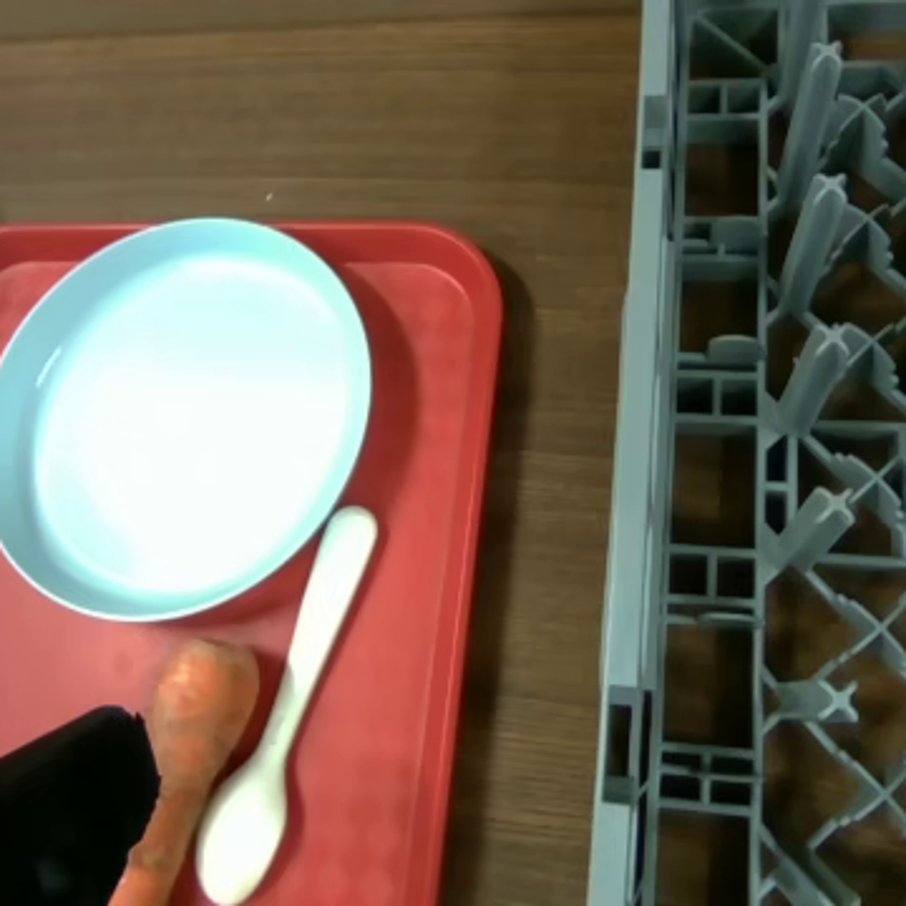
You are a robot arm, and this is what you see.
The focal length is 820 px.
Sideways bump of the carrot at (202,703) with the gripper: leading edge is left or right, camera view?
left
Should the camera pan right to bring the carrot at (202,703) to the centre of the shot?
no
